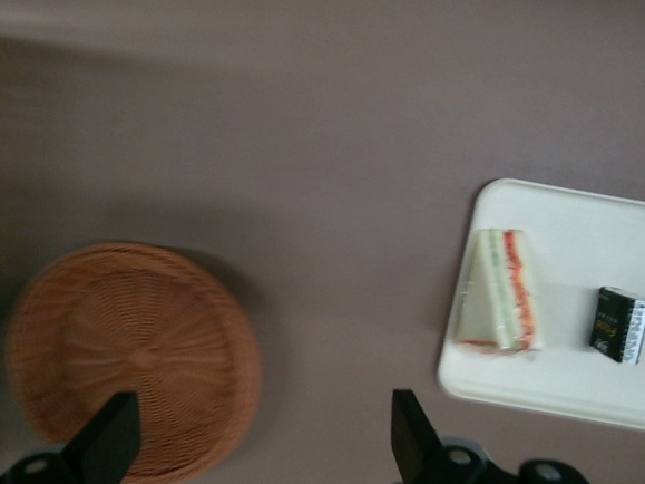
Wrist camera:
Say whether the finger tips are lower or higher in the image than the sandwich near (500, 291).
In the image, the finger tips appear lower than the sandwich near (500, 291).
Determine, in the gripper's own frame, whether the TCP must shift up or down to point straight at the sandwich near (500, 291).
In the end effector's frame, pointing straight at the sandwich near (500, 291) requires the gripper to move down.
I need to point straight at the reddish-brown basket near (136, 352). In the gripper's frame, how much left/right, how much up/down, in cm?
Shift 20.9 cm to the left and 13.2 cm down.
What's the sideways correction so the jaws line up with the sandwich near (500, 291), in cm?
Best guess: 20.1 cm to the right.
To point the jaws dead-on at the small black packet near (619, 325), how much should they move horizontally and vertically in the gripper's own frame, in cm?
To center the small black packet near (619, 325) on the tool axis, the gripper moves 33.8 cm to the right and 7.4 cm down.
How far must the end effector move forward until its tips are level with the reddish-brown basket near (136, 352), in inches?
13.9 in in the pointing direction.
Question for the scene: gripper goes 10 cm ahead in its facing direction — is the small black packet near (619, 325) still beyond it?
yes
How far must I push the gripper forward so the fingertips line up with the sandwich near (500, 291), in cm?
27.3 cm forward.
